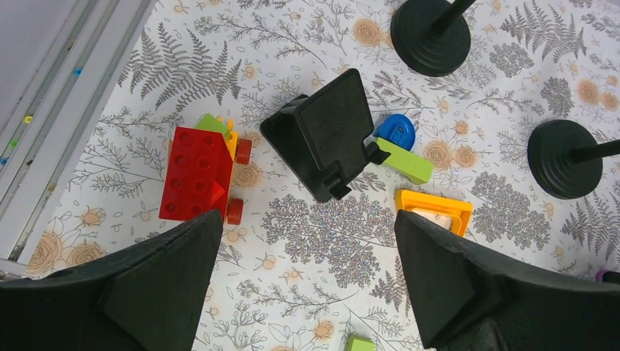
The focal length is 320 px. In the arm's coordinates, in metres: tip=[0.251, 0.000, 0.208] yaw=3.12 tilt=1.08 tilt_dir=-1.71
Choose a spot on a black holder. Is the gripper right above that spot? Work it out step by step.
Black holder: pixel (315, 131)
Where the gripper would land: (269, 230)
Gap right in the image ≈ 0.025 m
Gap up in the image ≈ 0.076 m
Image right, in the arm's axes = (cos(yaw), sin(yaw)) = (cos(3.12), sin(3.12)) = (-1.000, 0.022)
Image up, in the arm's axes = (-sin(yaw), cos(yaw)) = (-0.022, -1.000)
Move = gap right × image right + gap up × image up = 0.025 × (-1.000, 0.022) + 0.076 × (-0.022, -1.000) = (-0.027, -0.075) m
Target = tip + move = (0.251, 0.000) + (-0.027, -0.075) = (0.224, -0.075) m
Length of the move = √((-0.027)² + (-0.075)²) = 0.080 m
Lined up (within 0.02 m)? 0.080 ≥ 0.02, so no
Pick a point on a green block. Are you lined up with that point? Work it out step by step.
Green block: pixel (414, 166)
Where the gripper would land: (269, 230)
Gap right in the image ≈ 0.161 m
Gap up in the image ≈ 0.074 m
Image right, in the arm's axes = (cos(yaw), sin(yaw)) = (cos(3.12), sin(3.12)) = (-1.000, 0.022)
Image up, in the arm's axes = (-sin(yaw), cos(yaw)) = (-0.022, -1.000)
Move = gap right × image right + gap up × image up = 0.161 × (-1.000, 0.022) + 0.074 × (-0.022, -1.000) = (-0.163, -0.070) m
Target = tip + move = (0.251, 0.000) + (-0.163, -0.070) = (0.088, -0.070) m
Length of the move = √((-0.163)² + (-0.070)²) = 0.177 m
Lined up (within 0.02 m)? 0.177 ≥ 0.02, so no
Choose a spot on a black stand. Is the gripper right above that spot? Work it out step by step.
Black stand: pixel (429, 31)
Where the gripper would land: (269, 230)
Gap right in the image ≈ 0.198 m
Gap up in the image ≈ 0.256 m
Image right, in the arm's axes = (cos(yaw), sin(yaw)) = (cos(3.12), sin(3.12)) = (-1.000, 0.022)
Image up, in the arm's axes = (-sin(yaw), cos(yaw)) = (-0.022, -1.000)
Move = gap right × image right + gap up × image up = 0.198 × (-1.000, 0.022) + 0.256 × (-0.022, -1.000) = (-0.204, -0.252) m
Target = tip + move = (0.251, 0.000) + (-0.204, -0.252) = (0.047, -0.252) m
Length of the move = √((-0.204)² + (-0.252)²) = 0.324 m
Lined up (within 0.02 m)? 0.324 ≥ 0.02, so no
